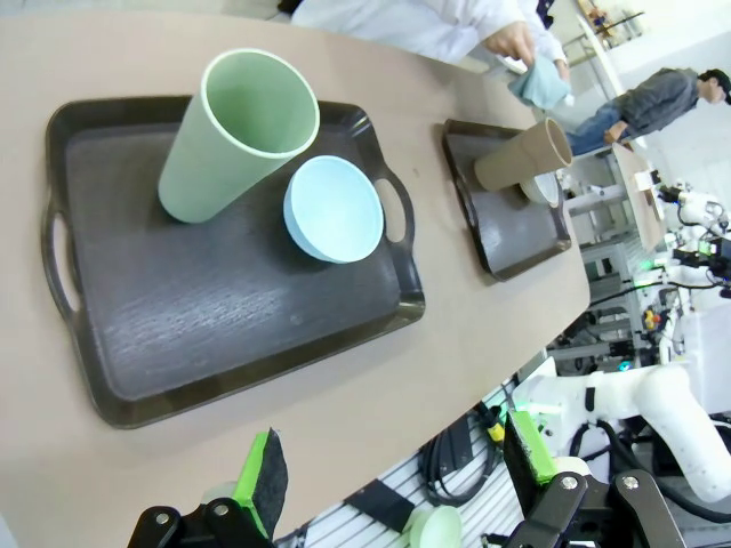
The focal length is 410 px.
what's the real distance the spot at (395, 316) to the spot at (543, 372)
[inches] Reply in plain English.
The estimated distance from the spot at (543, 372) to the spot at (395, 316) is 26.8 in.
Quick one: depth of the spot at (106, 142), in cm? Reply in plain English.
The spot at (106, 142) has a depth from the camera of 31.7 cm.
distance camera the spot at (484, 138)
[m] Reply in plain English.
In camera coordinates, the spot at (484, 138) has a depth of 0.750 m.
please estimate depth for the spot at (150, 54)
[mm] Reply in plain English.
In this image, the depth of the spot at (150, 54) is roughly 355 mm.
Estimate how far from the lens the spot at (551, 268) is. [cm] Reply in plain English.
From the viewpoint of this photo, the spot at (551, 268) is 83.2 cm away.
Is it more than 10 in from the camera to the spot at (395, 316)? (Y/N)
Y
